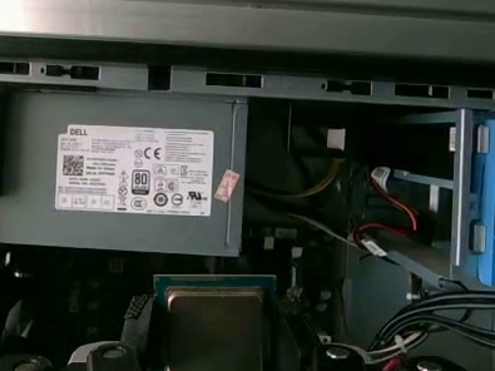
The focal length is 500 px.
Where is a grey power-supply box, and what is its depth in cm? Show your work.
Position in the image: (127, 172)
Edge pixels: (6, 163), (241, 178)
Apparent size = √((241 - 6)² + (178 - 163)²) = 235 px
True size ≈ 11.7 cm
Distance = focal length × true size / apparent size = 500 × 11.7 / 235 = 24.9 cm
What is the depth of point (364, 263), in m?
0.400
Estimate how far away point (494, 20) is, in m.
0.410
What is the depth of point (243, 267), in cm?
38.5
